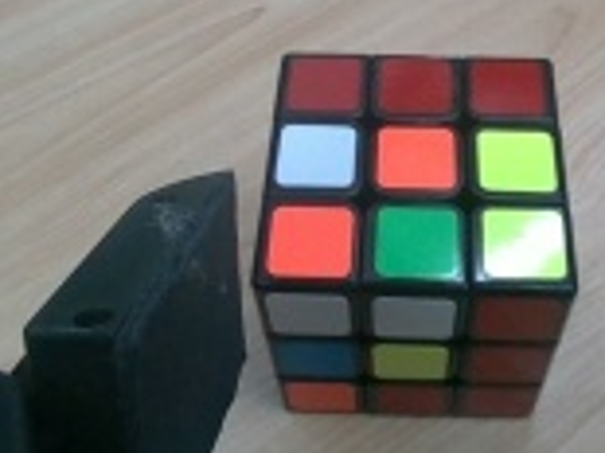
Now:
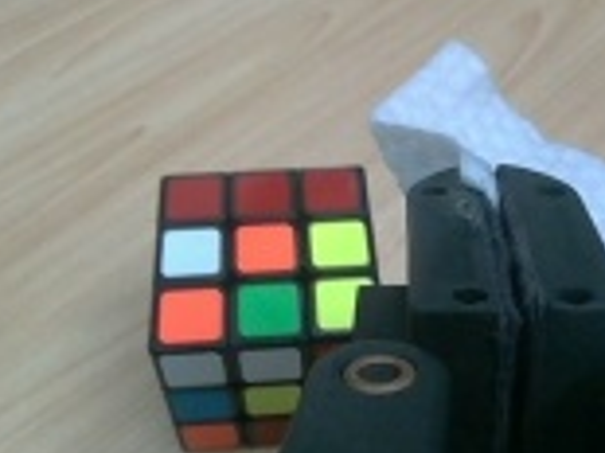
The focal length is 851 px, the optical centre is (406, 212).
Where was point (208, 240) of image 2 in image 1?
[340, 141]
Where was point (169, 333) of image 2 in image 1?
[280, 263]
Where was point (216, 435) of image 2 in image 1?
[329, 396]
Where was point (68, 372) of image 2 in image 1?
hidden
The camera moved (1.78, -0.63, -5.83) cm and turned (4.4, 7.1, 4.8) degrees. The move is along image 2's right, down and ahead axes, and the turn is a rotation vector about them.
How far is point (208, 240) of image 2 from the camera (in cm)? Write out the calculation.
Match in image 1: (340, 141)
Lens distortion: small
Corrected for the turn = (340, 141) rotated by (-4.4, -7.1, -4.8) degrees = (230, 216)
Shift in y = 216 - 240 = -24 px
Pixels from centre = 216 - 212 = 4 px
Depth = (focal length * move down - pixels from centre * move ahead) / shift = (851 * (-0.63) - 4 * (-5.83)) / (-24) = (-536.13 - (-23.32)) / (-24) = -512.81 / (-24) = 21.4 cm
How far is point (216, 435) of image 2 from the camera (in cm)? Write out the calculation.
Match in image 1: (329, 396)
Lens distortion: small
Corrected for the turn = (329, 396) rotated by (-4.4, -7.1, -4.8) degrees = (238, 480)
Shift in y = 480 - 435 = 45 px
Pixels from centre = 480 - 212 = 268 px
Depth = (focal length * move down - pixels from centre * move ahead) / shift = (851 * (-0.63) - 268 * (-5.83)) / 45 = (-536.13 - (-1562.44)) / 45 = 1026.31 / 45 = 22.8 cm
